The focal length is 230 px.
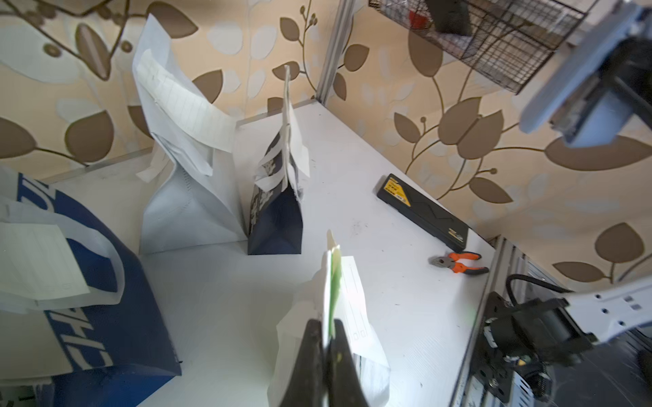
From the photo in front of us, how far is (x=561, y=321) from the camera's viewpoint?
0.34 meters

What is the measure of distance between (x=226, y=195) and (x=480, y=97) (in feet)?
2.06

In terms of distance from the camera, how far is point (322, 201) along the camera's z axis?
53.6 centimetres

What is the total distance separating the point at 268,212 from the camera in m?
0.34

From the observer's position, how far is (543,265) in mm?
632

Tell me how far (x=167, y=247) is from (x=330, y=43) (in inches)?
27.53

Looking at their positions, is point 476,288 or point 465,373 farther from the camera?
point 476,288

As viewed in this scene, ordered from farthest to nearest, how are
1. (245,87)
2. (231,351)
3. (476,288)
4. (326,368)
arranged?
1. (245,87)
2. (476,288)
3. (231,351)
4. (326,368)

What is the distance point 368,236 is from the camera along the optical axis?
1.699 feet

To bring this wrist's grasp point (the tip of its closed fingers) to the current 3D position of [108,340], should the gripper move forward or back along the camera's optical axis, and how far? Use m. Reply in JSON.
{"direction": "forward", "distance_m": 0.090}

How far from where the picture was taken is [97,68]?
1.204 ft

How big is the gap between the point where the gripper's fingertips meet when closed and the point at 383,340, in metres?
0.36

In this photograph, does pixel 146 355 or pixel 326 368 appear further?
pixel 146 355

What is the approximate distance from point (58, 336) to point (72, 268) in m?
0.06

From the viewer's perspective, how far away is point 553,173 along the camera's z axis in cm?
53.9

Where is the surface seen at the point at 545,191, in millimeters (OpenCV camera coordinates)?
(545, -26, 563)

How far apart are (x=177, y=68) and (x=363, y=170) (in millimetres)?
464

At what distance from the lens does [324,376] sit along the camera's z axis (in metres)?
0.07

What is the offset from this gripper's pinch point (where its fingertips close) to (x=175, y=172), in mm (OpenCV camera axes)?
(-172, -83, 166)

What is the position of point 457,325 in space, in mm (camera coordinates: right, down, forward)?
(263, 229, 451)

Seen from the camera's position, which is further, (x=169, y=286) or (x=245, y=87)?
(x=245, y=87)

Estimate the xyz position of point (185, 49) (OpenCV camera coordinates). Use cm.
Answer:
(-27.1, -27.9, 44.1)

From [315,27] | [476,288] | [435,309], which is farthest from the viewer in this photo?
[315,27]

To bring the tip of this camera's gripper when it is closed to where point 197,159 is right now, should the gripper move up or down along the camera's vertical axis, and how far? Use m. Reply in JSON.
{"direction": "up", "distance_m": 0.101}

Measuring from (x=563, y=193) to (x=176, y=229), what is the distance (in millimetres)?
825

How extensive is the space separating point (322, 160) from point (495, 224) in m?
0.54

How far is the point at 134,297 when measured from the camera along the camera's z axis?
0.26m
